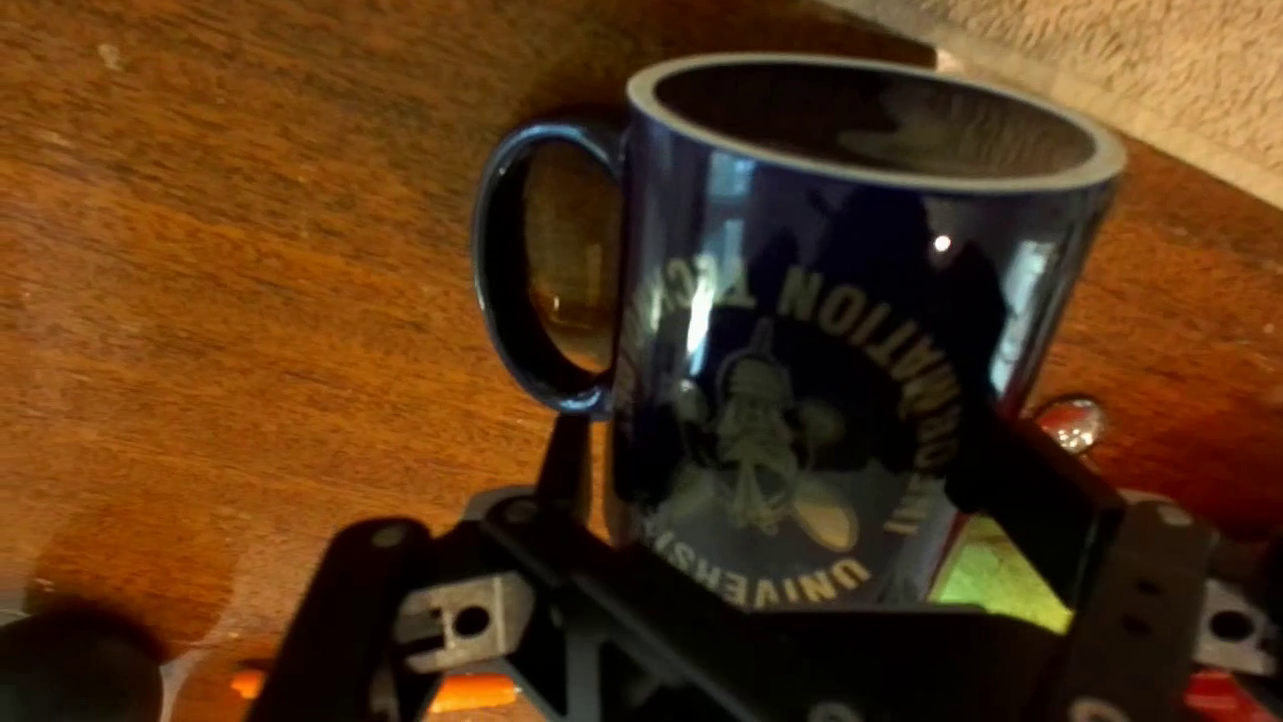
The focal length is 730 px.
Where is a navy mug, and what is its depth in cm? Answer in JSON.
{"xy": [866, 199], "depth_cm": 9.6}
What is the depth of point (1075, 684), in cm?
7.3
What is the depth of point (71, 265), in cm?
18.4
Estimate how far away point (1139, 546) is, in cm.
10.3
